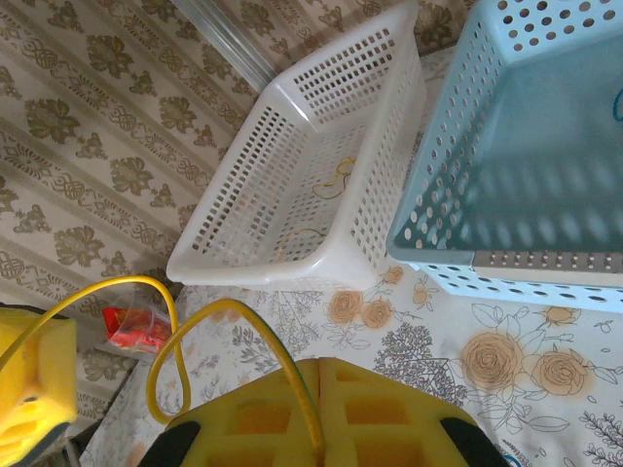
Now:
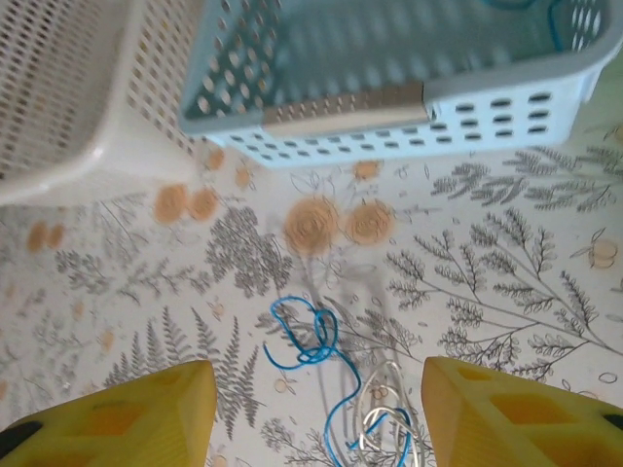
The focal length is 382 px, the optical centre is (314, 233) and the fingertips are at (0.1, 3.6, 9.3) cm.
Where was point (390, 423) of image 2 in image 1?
out of view
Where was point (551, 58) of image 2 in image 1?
out of view
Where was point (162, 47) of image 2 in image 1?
[371, 179]
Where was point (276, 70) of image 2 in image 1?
[465, 206]
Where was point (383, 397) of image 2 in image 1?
out of view
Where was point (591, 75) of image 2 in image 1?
out of view
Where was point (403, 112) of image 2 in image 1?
out of view
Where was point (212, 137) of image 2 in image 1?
[412, 263]
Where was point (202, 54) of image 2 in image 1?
[413, 193]
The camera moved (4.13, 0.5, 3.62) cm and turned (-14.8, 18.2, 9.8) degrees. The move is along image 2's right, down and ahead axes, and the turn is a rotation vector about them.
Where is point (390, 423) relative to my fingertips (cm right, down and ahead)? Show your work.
Match in image 1: out of view, so can't triangulate
Depth by eye ≈ 20.2 cm
Right of the camera ≈ 4.1 cm
Down from the camera ≈ 10.2 cm
From the fingertips = (right, down, depth) − fingertips = (4.1, 10.2, 20.2) − (0.1, 3.6, 9.3) = (4.0, 6.6, 10.9) cm
Between the fingers? no
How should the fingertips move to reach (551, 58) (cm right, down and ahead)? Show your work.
Match in image 1: out of view, so can't triangulate
Depth by eye ≈ 12.9 cm
Right of the camera = (x − centre x) × depth ÷ focal length = (551 − 314) × 12.9 ÷ 382 = 8.0 cm
Down from the camera = (y − centre y) × depth ÷ focal length = (58 − 233) × 12.9 ÷ 382 = -5.9 cm
From the fingertips = (right, down, depth) − fingertips = (8.0, -5.9, 12.9) − (0.1, 3.6, 9.3) = (7.9, -9.5, 3.6) cm
Between the fingers? no
